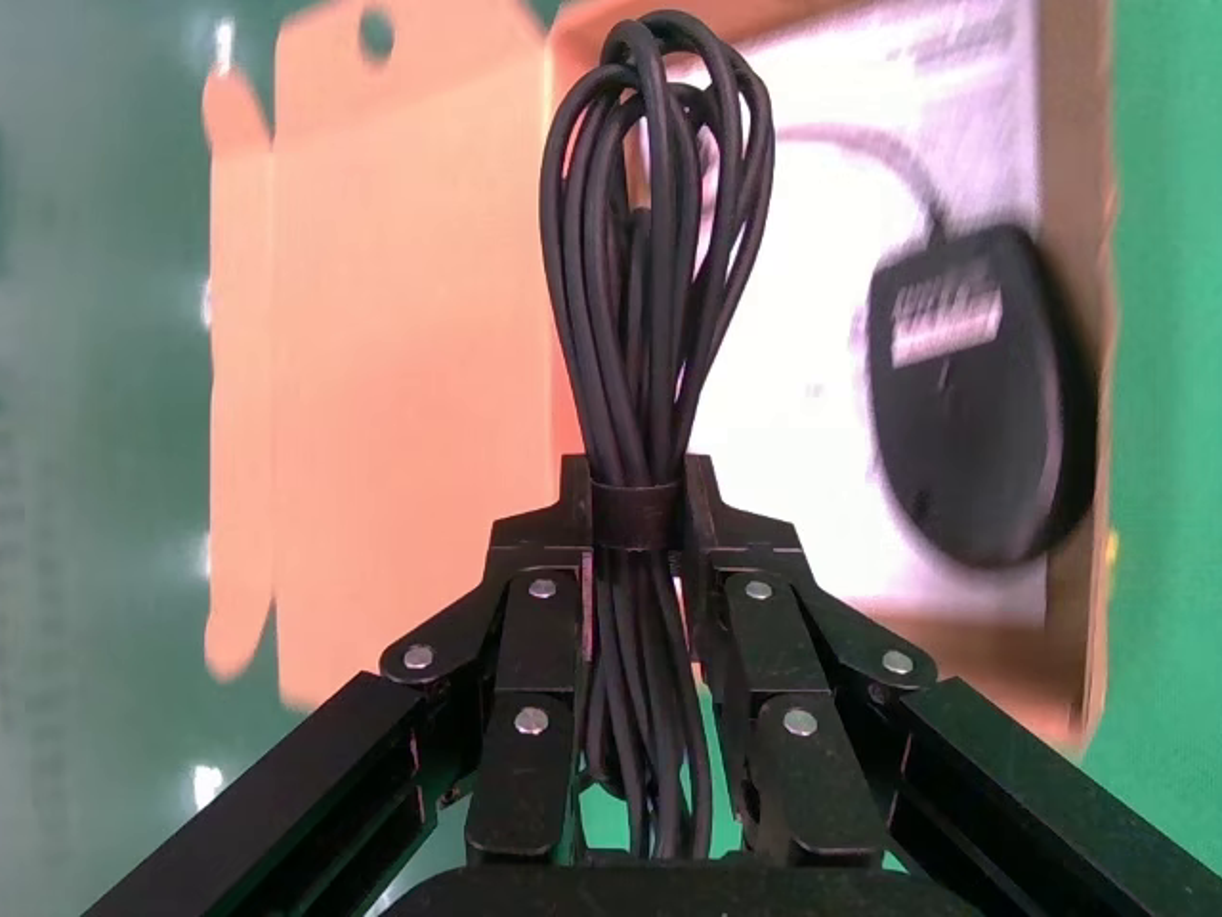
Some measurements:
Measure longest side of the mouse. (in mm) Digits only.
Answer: 100
